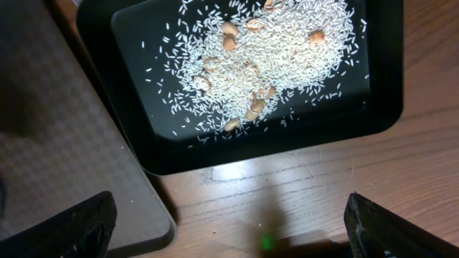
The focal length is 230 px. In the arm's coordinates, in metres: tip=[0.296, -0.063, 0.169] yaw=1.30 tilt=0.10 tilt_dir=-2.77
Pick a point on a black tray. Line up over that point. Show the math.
Black tray: pixel (118, 24)
Spot straight below the gripper: (237, 104)
Offset right in the image ~ -0.125 m
Offset up in the image ~ 0.085 m
Image right, in the arm's axes = (cos(yaw), sin(yaw)) = (cos(1.30), sin(1.30)) = (0.267, 0.964)
Image up, in the arm's axes = (-sin(yaw), cos(yaw)) = (-0.964, 0.267)
Move = offset right * image right + offset up * image up = -0.125 * (0.267, 0.964) + 0.085 * (-0.964, 0.267) = (-0.115, -0.098) m
Target = tip + move = (0.296, -0.063) + (-0.115, -0.098) = (0.181, -0.161) m
Length of the move = sqrt((-0.115)**2 + (-0.098)**2) = 0.151 m
Lined up to begin with (within 0.02 m)? 0.151 >= 0.02, so no
